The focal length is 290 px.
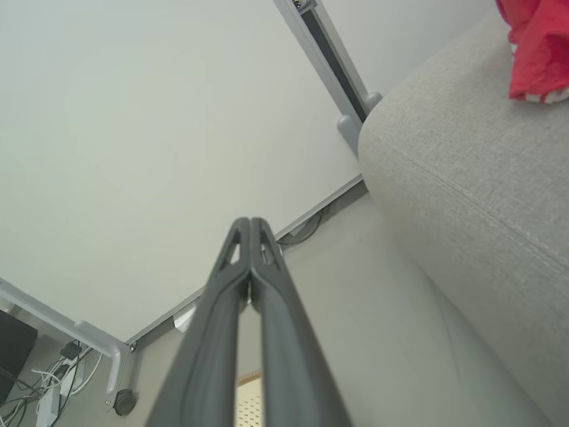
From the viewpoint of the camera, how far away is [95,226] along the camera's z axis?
0.672 metres

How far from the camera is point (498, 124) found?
0.818 feet

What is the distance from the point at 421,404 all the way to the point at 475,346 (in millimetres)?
120

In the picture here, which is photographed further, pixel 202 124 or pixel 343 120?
pixel 343 120

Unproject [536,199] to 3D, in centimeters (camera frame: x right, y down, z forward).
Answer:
(16.5, -0.9, 20.3)

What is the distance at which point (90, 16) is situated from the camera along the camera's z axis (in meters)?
0.478

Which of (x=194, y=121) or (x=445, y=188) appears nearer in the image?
(x=445, y=188)

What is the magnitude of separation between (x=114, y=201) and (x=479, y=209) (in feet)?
2.290

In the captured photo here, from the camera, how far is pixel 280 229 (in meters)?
0.805

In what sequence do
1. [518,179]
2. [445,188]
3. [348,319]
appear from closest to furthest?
[518,179] < [445,188] < [348,319]

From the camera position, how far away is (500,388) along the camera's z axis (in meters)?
0.414

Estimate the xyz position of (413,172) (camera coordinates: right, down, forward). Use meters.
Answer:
(0.132, -0.042, 0.312)

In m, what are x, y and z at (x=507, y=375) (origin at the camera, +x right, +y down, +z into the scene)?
(0.308, 0.223, 0.419)

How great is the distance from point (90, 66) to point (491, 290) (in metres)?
0.695

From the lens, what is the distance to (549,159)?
0.677 feet

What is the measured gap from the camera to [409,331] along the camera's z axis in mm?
532

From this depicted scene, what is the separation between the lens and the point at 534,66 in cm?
21.2

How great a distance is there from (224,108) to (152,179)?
23.6 cm

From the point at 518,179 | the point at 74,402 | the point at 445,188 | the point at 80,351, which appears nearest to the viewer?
the point at 518,179

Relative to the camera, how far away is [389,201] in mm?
385

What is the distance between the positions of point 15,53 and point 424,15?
32.47 inches

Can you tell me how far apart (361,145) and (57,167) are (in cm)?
63.5
